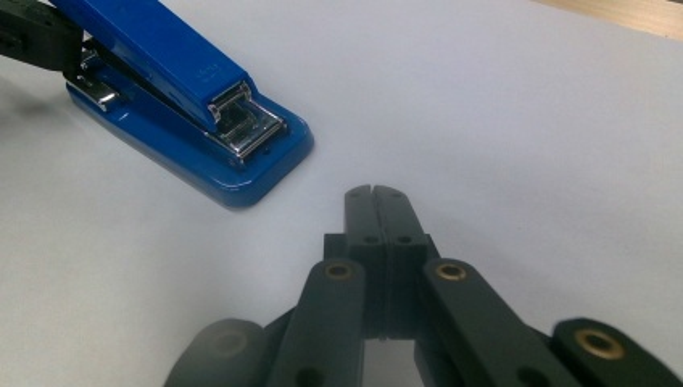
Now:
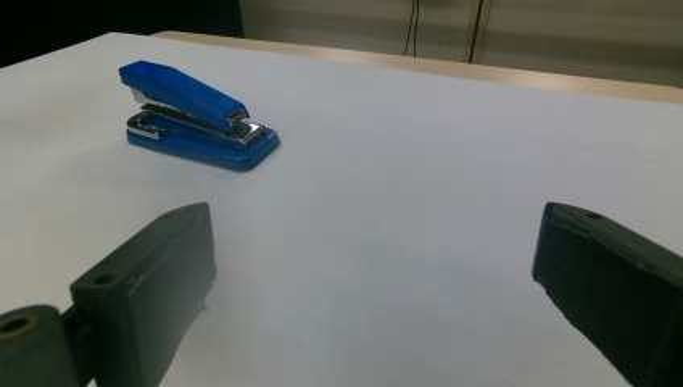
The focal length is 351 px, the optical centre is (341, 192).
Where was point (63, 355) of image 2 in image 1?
on the gripper
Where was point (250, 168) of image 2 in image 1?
[252, 203]
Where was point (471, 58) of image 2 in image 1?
out of view
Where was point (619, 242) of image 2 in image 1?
on the gripper
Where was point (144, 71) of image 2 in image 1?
out of view
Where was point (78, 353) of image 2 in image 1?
on the gripper
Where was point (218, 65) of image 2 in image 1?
out of view
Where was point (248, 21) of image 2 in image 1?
out of view
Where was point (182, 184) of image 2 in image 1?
[130, 219]
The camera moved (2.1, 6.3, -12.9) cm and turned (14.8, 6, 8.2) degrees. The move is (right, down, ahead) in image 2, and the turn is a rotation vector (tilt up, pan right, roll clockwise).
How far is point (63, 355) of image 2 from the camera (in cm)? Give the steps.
Same point in image 1: it moves with the camera, so can't triangulate
Depth by eye ≈ 5.2 cm
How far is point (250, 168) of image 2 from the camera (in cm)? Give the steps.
Same point in image 1: (252, 203)
Lens distortion: small
With the camera's turn undone = (252, 203) rotated by (-14.8, -6, -8.2) degrees = (216, 315)
Shift in y = 315 − 168 = 147 px
Pixels from centre = 315 − 192 = 123 px
Depth = (focal length × move down − pixels from centre × move ahead) ÷ shift = (351 × 6.3 − 123 × (-12.9)) ÷ 147 = (2211.3 − (-1586.7)) ÷ 147 = 3798 ÷ 147 = 25.8 cm
